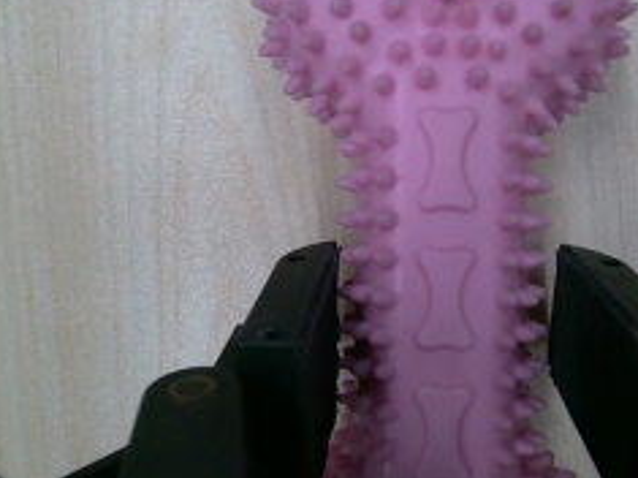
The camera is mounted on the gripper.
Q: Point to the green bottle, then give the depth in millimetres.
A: This image doesn't seem to have a green bottle in it.
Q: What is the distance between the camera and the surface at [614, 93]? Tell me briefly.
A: About 110 millimetres from the camera.
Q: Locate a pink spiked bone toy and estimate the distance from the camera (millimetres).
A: [443, 191], 78 millimetres
